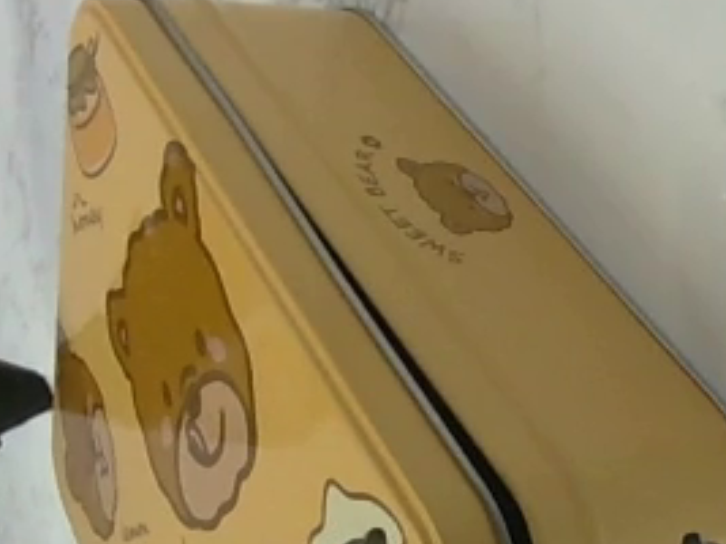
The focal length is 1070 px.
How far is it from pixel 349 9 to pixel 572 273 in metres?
0.11

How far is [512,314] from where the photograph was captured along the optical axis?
0.21 metres

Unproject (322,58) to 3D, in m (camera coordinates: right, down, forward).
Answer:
(-0.008, -0.049, 0.262)

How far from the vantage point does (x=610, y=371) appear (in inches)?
7.88

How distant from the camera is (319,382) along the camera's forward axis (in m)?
0.19

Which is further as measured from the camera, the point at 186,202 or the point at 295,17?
the point at 295,17

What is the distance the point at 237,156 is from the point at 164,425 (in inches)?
2.84

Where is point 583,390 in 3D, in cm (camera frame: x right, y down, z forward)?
(4.1, 2.2, 19.4)

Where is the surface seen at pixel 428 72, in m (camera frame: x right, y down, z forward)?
(0.017, -0.048, 0.269)

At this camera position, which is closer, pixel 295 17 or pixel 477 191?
pixel 477 191

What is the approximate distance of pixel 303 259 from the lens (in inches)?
8.07

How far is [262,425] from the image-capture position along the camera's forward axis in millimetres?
212

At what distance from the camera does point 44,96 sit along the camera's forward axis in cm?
49.1

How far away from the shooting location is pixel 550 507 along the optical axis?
17.2 cm

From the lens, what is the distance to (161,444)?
263 millimetres

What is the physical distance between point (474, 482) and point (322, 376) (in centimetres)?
3.4

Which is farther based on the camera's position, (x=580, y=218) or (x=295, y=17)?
(x=295, y=17)

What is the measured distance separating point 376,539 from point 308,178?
9.6cm

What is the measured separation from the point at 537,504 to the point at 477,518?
0.038ft

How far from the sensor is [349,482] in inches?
7.20

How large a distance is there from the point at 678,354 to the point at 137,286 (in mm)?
127
